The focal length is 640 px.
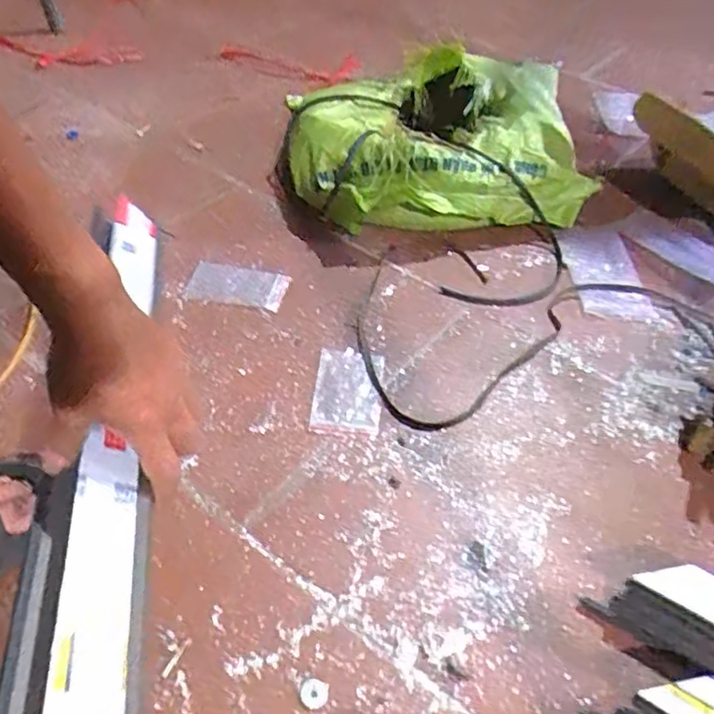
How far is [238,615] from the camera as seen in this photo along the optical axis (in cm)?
51.4

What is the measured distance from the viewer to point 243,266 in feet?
2.692

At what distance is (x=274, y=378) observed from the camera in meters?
0.697

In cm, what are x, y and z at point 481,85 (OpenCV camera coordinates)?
(17.3, -37.8, 89.5)

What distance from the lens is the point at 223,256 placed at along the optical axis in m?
0.831

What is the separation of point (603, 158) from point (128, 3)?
1063 mm

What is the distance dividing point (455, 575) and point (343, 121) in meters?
0.603

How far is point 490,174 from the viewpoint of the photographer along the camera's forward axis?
854 millimetres

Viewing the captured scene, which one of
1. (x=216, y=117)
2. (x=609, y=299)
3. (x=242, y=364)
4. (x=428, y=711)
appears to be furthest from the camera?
(x=216, y=117)

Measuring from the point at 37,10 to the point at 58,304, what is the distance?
1387mm

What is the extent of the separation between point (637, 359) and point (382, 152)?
411mm

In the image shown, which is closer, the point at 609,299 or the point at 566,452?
the point at 566,452

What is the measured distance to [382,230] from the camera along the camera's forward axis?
0.875 m

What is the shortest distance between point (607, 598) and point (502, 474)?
14.3cm

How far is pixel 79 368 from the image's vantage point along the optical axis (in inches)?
16.52

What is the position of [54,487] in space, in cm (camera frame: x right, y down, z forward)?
(-21.8, 9.4, 46.4)

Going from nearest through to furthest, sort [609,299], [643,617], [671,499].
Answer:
[643,617] < [671,499] < [609,299]

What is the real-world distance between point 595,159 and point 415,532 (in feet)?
2.723

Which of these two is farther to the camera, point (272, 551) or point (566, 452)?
point (566, 452)

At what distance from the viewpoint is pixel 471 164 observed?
2.783 ft

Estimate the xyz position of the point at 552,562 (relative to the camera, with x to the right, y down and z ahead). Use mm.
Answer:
(173, 181, 568)

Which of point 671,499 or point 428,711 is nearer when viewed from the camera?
point 428,711

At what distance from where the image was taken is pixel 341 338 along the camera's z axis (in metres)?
0.736
